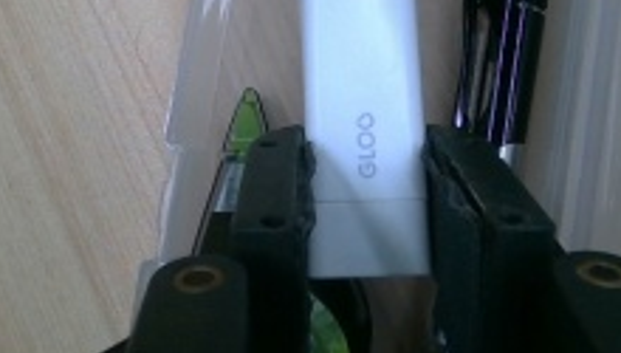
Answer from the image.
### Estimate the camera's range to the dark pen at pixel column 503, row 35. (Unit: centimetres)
11.8 cm.

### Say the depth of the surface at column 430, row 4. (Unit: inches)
5.0 in.

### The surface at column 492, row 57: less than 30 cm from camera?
Yes.

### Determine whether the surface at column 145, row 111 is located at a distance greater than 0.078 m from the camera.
Yes.

